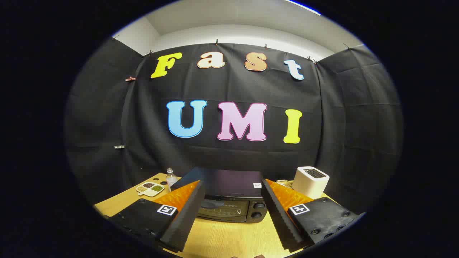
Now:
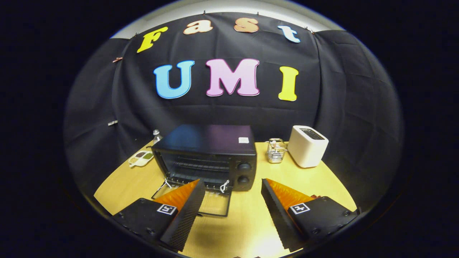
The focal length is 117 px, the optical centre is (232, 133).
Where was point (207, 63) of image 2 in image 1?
[219, 105]
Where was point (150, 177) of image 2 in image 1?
hidden
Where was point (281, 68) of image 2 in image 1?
[286, 111]
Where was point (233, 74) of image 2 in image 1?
[243, 119]
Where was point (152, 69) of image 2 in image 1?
[165, 102]
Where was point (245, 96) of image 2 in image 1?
[253, 141]
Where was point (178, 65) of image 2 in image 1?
[191, 103]
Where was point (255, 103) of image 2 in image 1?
[262, 147]
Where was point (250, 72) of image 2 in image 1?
[258, 117]
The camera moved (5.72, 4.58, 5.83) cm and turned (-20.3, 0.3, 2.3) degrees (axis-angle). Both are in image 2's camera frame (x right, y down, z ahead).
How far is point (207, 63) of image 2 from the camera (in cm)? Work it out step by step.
Match in image 1: (219, 105)
Lens distortion: too large to triangulate
Depth ≈ 64.9 cm
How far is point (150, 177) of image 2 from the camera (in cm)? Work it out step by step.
Match in image 1: hidden, so can't triangulate
Depth ≈ 39.8 cm
